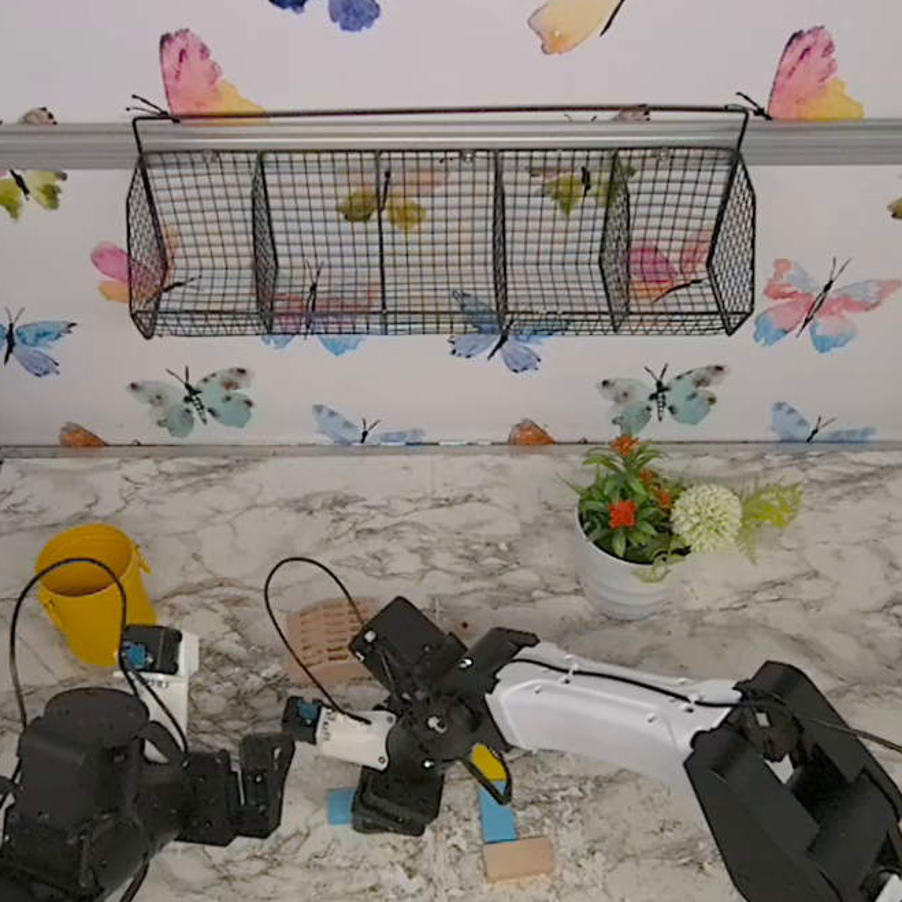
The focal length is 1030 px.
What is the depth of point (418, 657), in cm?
78.4
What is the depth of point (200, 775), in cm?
66.9
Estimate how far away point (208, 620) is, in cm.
108.4
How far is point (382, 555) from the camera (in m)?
1.14
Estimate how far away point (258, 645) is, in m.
1.06
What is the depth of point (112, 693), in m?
0.60
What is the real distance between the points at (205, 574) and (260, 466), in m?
0.17
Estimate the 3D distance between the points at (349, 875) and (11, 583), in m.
0.49
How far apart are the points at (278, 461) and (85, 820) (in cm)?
72.6
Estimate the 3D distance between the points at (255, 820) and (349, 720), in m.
0.18
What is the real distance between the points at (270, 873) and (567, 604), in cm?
41.0
